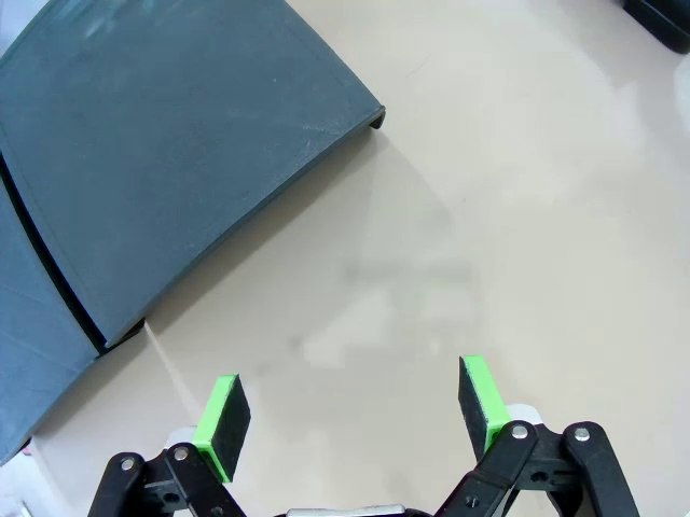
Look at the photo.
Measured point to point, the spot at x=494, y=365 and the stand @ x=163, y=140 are nine inches apart.
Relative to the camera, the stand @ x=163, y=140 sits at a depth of eight inches.
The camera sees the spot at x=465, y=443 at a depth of nine inches.
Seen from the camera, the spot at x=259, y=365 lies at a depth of ten inches.
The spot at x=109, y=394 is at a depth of eleven inches.
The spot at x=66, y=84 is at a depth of eight inches.
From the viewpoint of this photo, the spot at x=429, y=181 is ten inches away.
